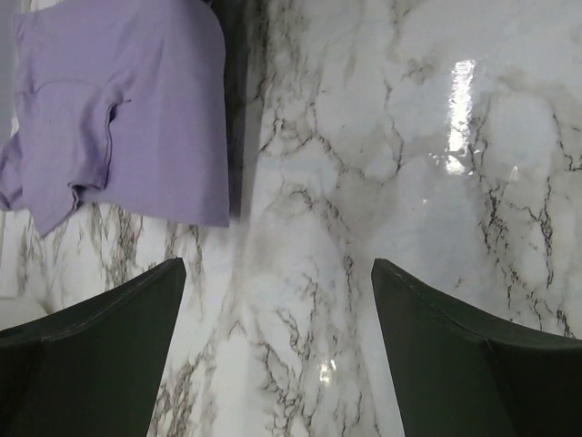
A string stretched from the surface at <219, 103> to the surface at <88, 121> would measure 214 millimeters.
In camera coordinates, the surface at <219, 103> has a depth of 222 millimeters.
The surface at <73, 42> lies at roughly 408 millimeters from the camera.
